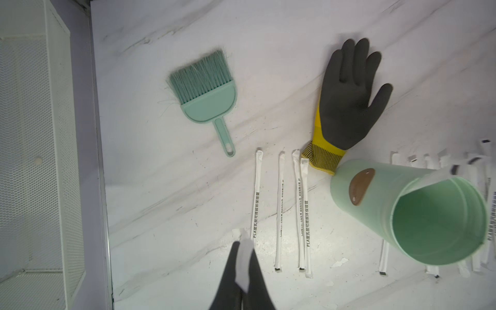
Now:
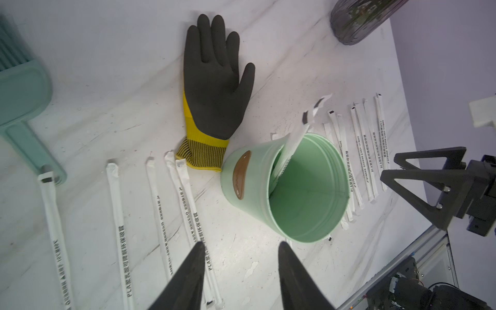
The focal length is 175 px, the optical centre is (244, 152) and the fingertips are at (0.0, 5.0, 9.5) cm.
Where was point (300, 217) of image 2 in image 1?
[411, 240]
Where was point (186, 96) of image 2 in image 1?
[320, 109]
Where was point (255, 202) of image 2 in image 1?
[375, 214]
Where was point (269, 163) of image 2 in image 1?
[400, 190]
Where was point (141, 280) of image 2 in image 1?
[261, 230]
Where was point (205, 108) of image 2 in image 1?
[333, 120]
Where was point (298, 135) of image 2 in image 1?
[442, 178]
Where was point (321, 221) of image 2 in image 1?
[438, 252]
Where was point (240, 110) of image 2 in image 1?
[365, 126]
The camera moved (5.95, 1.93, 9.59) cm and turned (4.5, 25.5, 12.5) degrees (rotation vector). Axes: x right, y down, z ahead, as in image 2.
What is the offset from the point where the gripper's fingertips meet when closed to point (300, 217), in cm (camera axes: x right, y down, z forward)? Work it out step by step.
Match in image 1: (411, 240)
Lens distortion: small
Corrected for the turn = (411, 240) rotated by (-4.5, -25.5, -12.5) degrees = (316, 210)
Disparity in x = 316 - 300 = 16 px
Pixels from centre = 316 - 244 = 72 px
Depth = (focal length × move right - pixels from centre × move ahead) / disparity = (175 × 5.95 - 72 × 9.59) / 16 = (1041.25 - 690.48) / 16 = 350.77 / 16 = 21.9 cm
Right of the camera ≈ 7.1 cm
Down from the camera ≈ 7.6 cm
From the fingertips = (right, down, depth) - fingertips = (7.1, 7.6, 21.9) - (0.0, 5.0, 9.5) = (7.1, 2.6, 12.4) cm
If I closed now, would that point be between the fingertips? no
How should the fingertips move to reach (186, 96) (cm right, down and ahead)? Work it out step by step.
Match in image 1: (320, 109)
Lens distortion: small
Corrected for the turn = (320, 109) rotated by (-4.5, -25.5, -12.5) degrees = (229, 120)
Disparity in x = 229 - 186 = 43 px
Pixels from centre = 229 - 244 = -15 px
Depth = (focal length × move right - pixels from centre × move ahead) / disparity = (175 × 5.95 - (-15) × 9.59) / 43 = (1041.25 - (-143.85)) / 43 = 1185.1 / 43 = 27.6 cm
Right of the camera ≈ -9.1 cm
Down from the camera ≈ -8.4 cm
From the fingertips = (right, down, depth) - fingertips = (-9.1, -8.4, 27.6) - (0.0, 5.0, 9.5) = (-9.1, -13.4, 18.1) cm
If I closed now, would that point be between the fingertips? no
